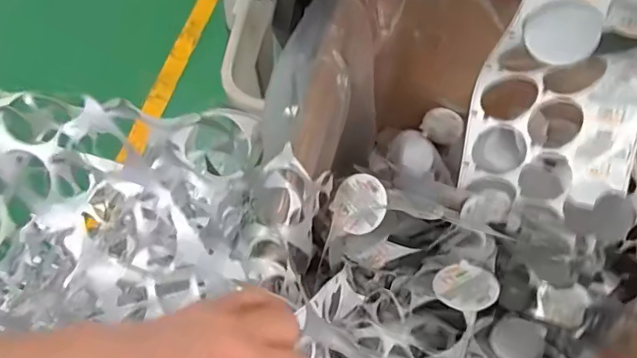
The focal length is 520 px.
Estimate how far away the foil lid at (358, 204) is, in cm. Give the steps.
Edge pixels: (358, 173), (358, 235)
Actual size ≈ 5.6 cm
Size in pixels = 235 - 173 = 62 px
Distance = focal length · actual size / size in pixels = 520 · 5.6 / 62 = 47.0 cm
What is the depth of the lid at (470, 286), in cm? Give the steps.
Edge pixels: (432, 286), (499, 286)
Actual size ≈ 5.8 cm
Size in pixels = 499 - 432 = 67 px
Distance = focal length · actual size / size in pixels = 520 · 5.8 / 67 = 45.0 cm
